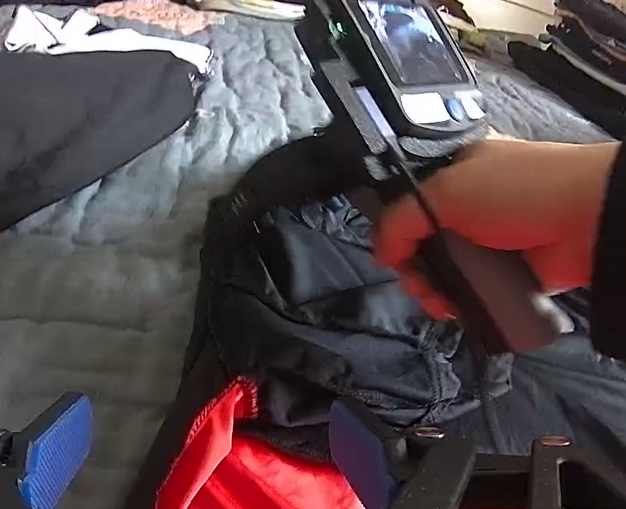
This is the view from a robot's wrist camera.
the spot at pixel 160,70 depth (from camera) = 54.4 cm.
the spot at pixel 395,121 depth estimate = 20.3 cm.
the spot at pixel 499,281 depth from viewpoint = 20.3 cm.
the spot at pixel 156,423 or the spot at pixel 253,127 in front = The spot at pixel 156,423.
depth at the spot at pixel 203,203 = 44.0 cm.
